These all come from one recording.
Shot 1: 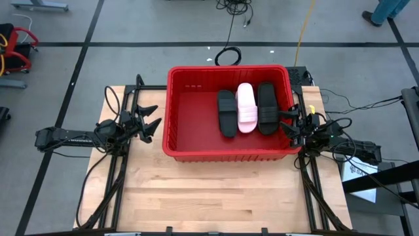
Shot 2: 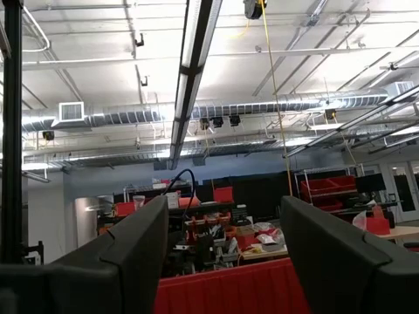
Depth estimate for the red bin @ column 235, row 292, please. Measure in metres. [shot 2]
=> 0.54
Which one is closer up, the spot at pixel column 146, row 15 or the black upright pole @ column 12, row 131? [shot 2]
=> black upright pole @ column 12, row 131
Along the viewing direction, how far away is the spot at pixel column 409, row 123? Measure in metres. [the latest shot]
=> 5.02
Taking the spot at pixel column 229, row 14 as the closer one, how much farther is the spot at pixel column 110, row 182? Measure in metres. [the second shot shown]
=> 2.34
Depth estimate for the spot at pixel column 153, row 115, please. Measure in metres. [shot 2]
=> 3.78
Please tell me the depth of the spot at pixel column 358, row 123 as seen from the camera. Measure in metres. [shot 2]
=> 5.00
